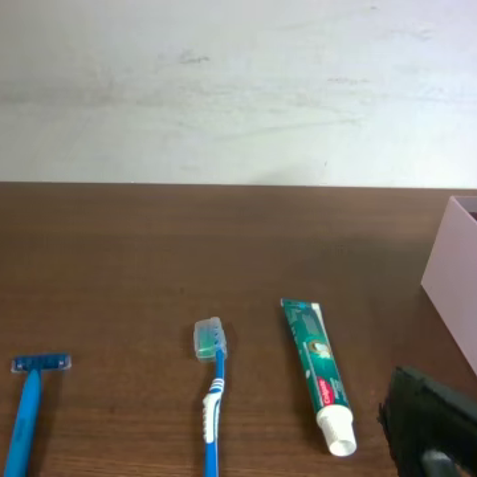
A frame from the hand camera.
Query: what sideways move puts the gripper in line with the blue razor located at (x=33, y=363)?
Result: Left by 11.2 centimetres
Query: what sideways move puts the gripper in line with the toothbrush located at (x=210, y=337)?
Result: Right by 2.3 centimetres
Query: what sideways move puts the gripper in line with the toothpaste tube located at (x=304, y=316)?
Result: Right by 10.2 centimetres
Query: What's the approach distance from the fingertips to the toothpaste tube located at (x=304, y=316)?
Result: Approximately 22.2 centimetres
Query: Give the along-axis distance from the fingertip plane to the blue razor located at (x=33, y=363).
Result: Approximately 18.0 centimetres
